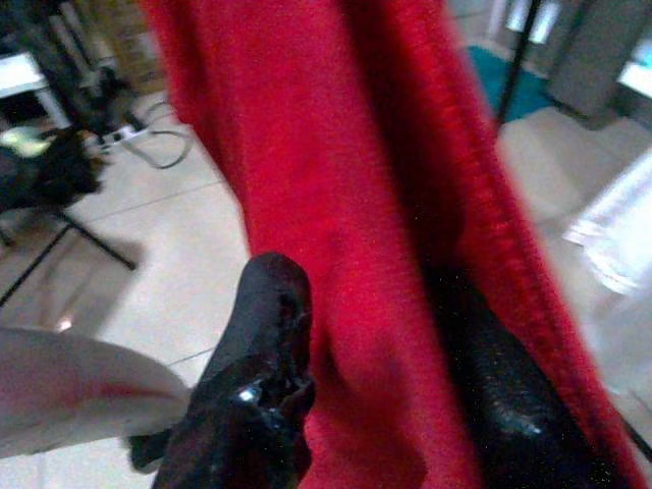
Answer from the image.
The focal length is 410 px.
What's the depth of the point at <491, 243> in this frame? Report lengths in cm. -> 7.3 cm
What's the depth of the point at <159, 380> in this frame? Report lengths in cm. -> 47.1 cm
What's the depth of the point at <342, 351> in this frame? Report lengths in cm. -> 10.0 cm
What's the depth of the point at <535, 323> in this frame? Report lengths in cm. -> 7.2 cm
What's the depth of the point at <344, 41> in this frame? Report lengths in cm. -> 6.6 cm
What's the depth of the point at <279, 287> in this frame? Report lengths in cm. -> 7.3 cm
